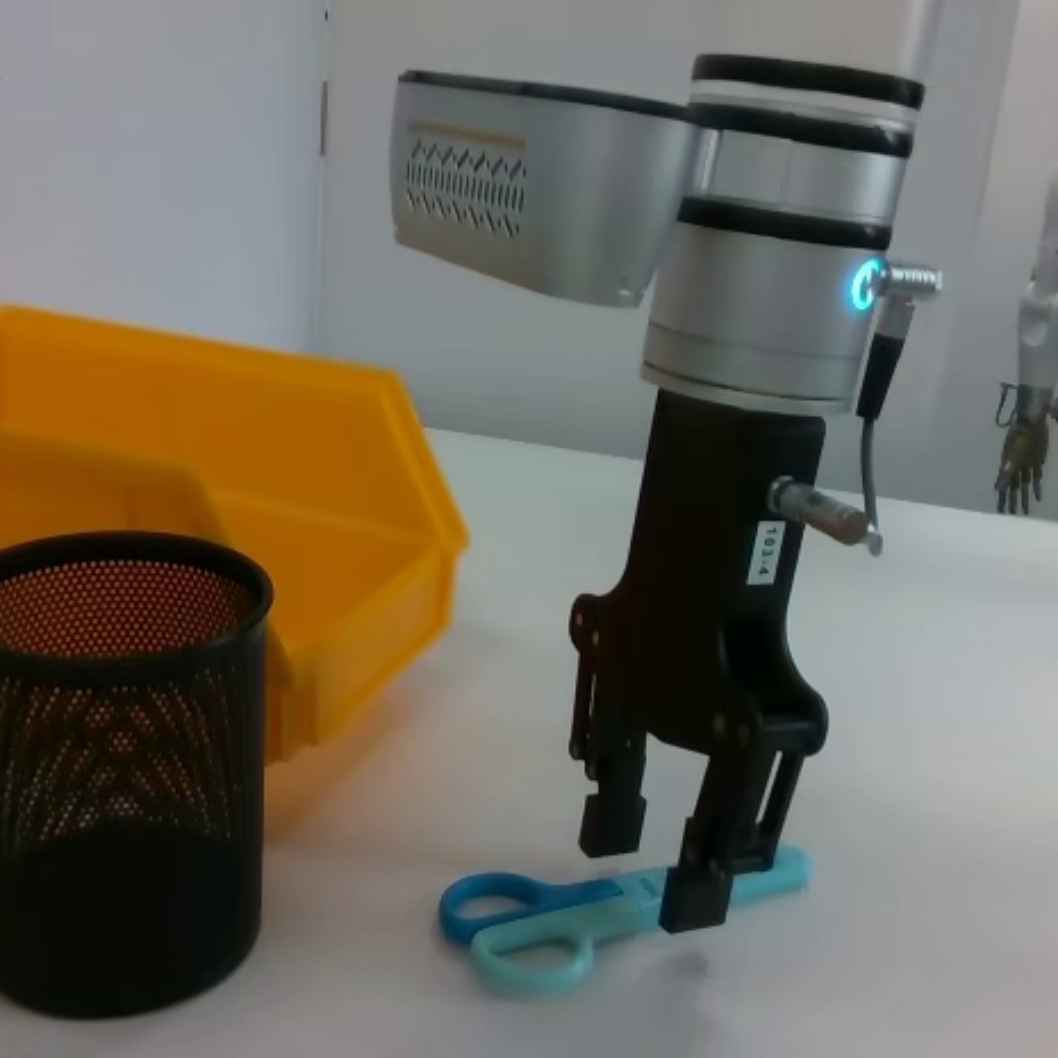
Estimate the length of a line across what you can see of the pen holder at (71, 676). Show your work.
Physical size ≈ 12.8 cm
Edges: (101, 536), (142, 1012)
Size in the image = sqrt((142 - 101)^2 + (1012 - 536)^2) = 478 px
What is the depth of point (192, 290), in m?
0.745
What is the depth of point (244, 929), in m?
0.380
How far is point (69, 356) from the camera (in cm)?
56.1
